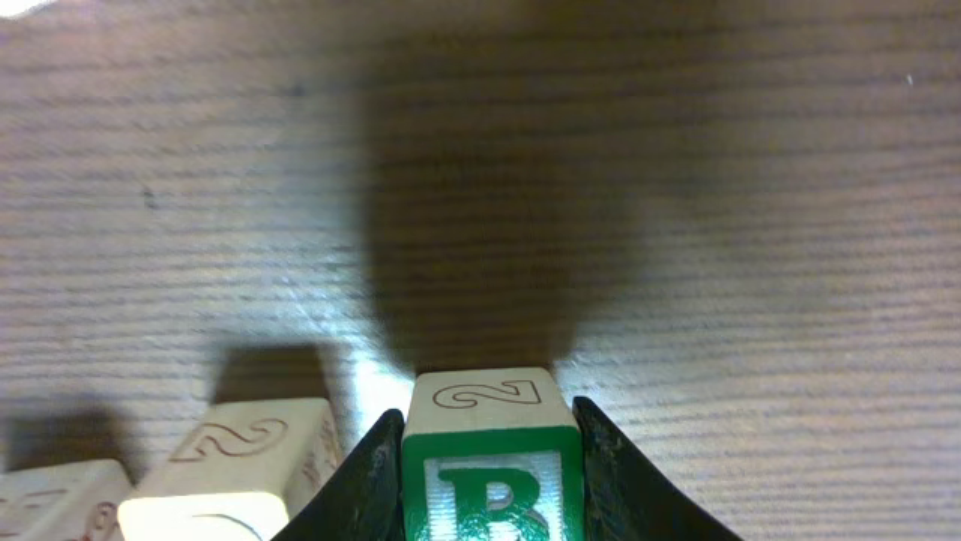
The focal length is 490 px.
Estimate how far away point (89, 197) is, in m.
0.099
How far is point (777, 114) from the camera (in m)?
0.094
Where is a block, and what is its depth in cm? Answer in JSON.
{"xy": [491, 466], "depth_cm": 8.1}
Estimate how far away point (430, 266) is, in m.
0.104
